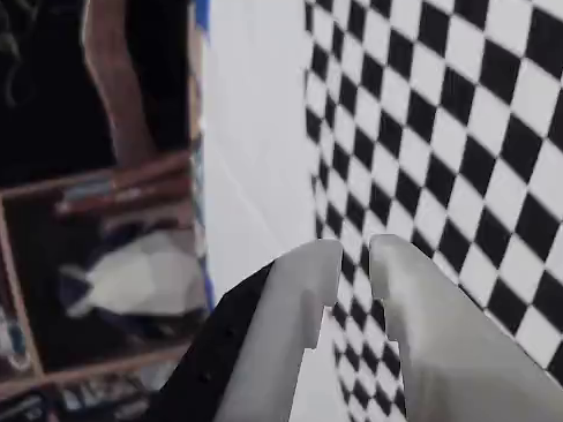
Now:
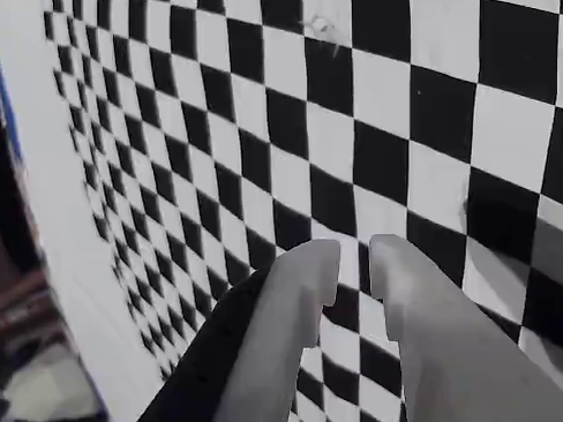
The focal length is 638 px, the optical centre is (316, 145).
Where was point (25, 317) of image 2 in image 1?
[137, 197]
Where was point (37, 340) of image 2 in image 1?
[139, 224]
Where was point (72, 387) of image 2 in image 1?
[166, 282]
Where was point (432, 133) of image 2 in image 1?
out of view
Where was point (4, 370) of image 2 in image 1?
[96, 249]
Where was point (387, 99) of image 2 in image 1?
out of view
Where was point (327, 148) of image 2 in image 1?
out of view
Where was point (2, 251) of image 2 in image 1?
[142, 125]
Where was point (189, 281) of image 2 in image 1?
[451, 218]
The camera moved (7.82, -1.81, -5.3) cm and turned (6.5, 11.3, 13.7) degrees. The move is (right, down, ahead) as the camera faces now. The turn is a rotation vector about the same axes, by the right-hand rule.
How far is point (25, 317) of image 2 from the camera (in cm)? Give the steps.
In image 1: (137, 197)
Lens distortion: too large to triangulate
Depth ≈ 115.6 cm
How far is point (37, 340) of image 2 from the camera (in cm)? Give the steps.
In image 1: (139, 224)
Lens distortion: too large to triangulate
Depth ≈ 127.0 cm
